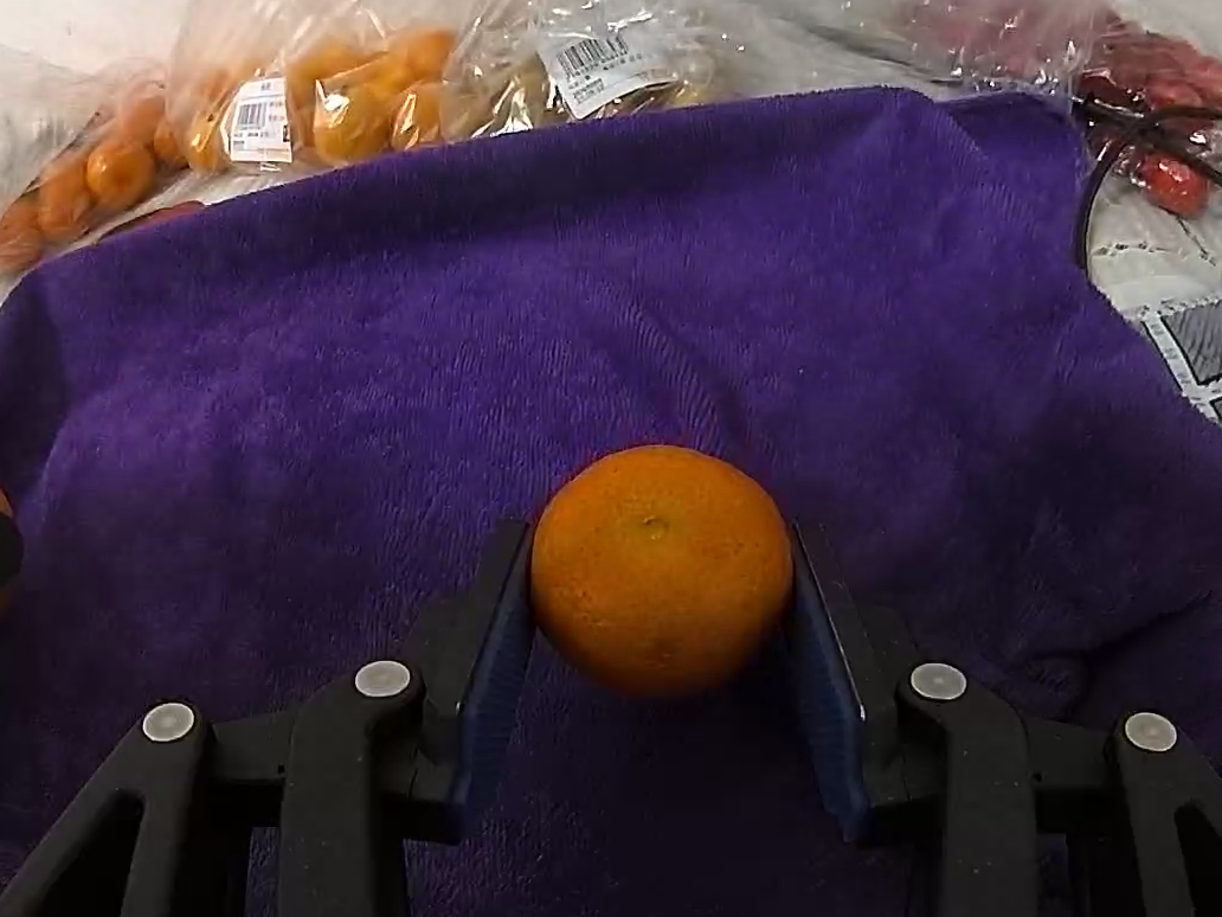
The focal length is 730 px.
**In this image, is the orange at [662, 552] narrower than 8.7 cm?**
yes

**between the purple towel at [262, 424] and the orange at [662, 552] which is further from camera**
the purple towel

